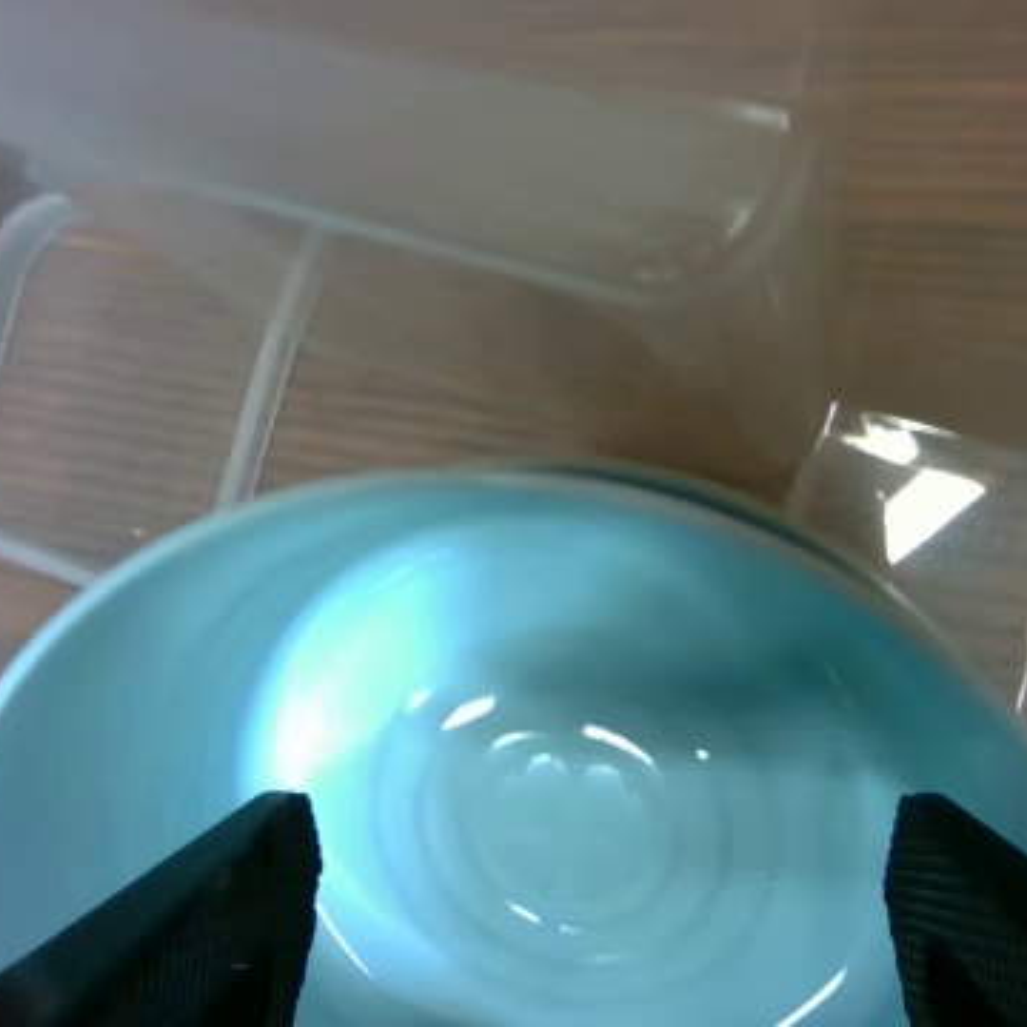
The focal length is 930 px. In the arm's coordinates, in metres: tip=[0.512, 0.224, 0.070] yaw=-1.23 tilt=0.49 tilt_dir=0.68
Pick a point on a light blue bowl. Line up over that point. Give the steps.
Light blue bowl: pixel (617, 811)
Where the gripper would land: (635, 763)
Gap right in the image ~ -0.002 m
Gap up in the image ~ -0.007 m
Image right, in the arm's axes = (cos(yaw), sin(yaw)) = (cos(-1.23), sin(-1.23)) = (0.334, -0.942)
Image up, in the arm's axes = (-sin(yaw), cos(yaw)) = (0.942, 0.334)
Move = gap right * image right + gap up * image up = -0.002 * (0.334, -0.942) + (-0.007) * (0.942, 0.334) = (-0.007, 0.000) m
New position = tip + move = (0.512, 0.224) + (-0.007, 0.000) = (0.505, 0.224) m
Distance to move = sqrt((-0.007)**2 + 0.000**2) = 0.007 m
Lined up before moving (within 0.02 m)? 0.007 < 0.02, so yes
